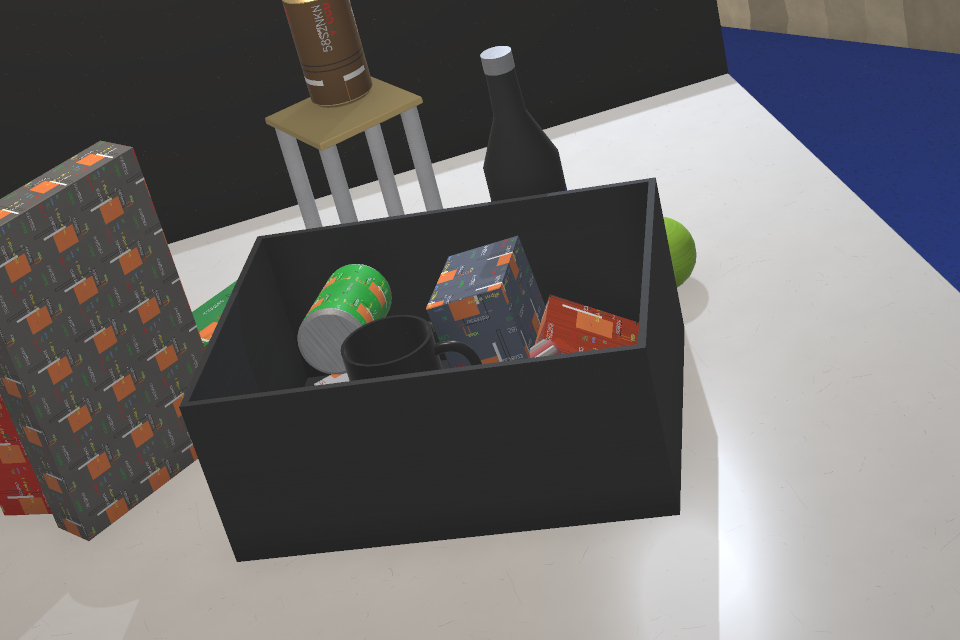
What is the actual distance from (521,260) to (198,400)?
32.8 centimetres

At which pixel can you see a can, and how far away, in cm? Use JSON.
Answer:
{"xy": [342, 314], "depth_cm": 156.7}

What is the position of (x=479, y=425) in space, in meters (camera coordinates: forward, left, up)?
(1.441, 0.000, -0.088)

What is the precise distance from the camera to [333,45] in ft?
5.736

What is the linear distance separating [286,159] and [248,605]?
20.79 inches

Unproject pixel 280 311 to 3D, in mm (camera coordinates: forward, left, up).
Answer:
(1738, 201, 9)

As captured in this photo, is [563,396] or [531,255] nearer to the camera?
[563,396]

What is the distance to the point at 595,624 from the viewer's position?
4.497 ft

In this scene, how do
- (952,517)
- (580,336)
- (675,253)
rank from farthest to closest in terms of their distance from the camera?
(675,253) > (580,336) > (952,517)

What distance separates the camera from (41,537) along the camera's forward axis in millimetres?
1655

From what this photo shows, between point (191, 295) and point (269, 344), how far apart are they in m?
0.360

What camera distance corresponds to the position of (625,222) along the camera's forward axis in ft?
5.436

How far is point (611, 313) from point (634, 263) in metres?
0.062

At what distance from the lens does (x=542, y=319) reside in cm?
166.2

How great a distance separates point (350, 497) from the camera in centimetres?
149.6

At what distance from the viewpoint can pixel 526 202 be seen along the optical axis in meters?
1.658

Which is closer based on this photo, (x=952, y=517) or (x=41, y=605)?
(x=952, y=517)

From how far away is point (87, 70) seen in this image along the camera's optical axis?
6.804ft
